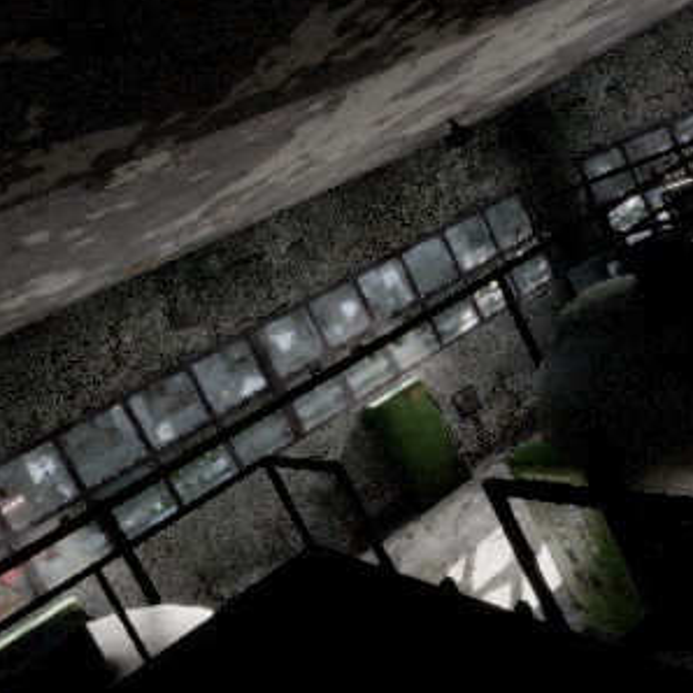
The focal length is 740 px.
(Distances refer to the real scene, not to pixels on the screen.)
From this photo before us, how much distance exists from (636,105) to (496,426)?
769 cm

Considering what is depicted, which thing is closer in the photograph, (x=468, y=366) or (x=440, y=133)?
(x=440, y=133)

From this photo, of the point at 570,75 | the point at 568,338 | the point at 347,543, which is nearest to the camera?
the point at 568,338

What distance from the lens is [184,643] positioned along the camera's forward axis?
4.81m

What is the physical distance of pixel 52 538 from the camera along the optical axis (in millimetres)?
7246

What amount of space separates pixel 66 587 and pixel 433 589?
2255mm

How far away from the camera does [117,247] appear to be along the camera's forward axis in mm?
8750

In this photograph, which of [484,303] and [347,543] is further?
[484,303]

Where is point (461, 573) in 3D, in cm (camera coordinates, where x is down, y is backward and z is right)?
(379, -1246, 194)

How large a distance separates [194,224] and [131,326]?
422 cm

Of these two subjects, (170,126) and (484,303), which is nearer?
(170,126)

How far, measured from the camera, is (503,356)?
17509 mm

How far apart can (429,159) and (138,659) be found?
1359 cm

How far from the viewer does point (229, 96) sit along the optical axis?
14.7 ft

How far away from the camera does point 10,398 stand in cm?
1273

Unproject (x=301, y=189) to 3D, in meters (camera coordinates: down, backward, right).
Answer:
(-2.69, -12.73, -0.77)

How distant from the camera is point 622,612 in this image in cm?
884

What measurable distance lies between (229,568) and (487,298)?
85.7ft

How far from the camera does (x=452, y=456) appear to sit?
52.7 ft

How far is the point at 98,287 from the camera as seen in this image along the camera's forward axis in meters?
12.5

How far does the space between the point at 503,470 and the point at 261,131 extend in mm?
11300

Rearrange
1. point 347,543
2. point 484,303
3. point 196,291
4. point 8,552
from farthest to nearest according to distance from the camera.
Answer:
point 484,303 > point 8,552 > point 347,543 > point 196,291

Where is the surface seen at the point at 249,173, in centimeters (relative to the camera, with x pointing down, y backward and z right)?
(-186, -799, -103)
